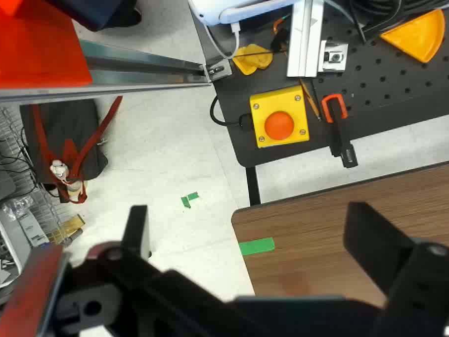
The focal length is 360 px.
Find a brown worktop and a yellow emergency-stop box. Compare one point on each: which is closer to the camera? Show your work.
Brown worktop: pixel (312, 222), depth: about 61.0 cm
Yellow emergency-stop box: pixel (279, 121), depth: about 50.4 cm
Comparison: 50.4 < 61.0
Closer: yellow emergency-stop box
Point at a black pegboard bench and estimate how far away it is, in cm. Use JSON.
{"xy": [410, 94], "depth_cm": 51.4}
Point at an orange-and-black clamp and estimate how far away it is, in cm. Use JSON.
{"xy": [339, 134], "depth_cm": 53.0}
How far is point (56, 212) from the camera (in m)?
1.62
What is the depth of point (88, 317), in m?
0.11
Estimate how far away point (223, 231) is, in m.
1.46
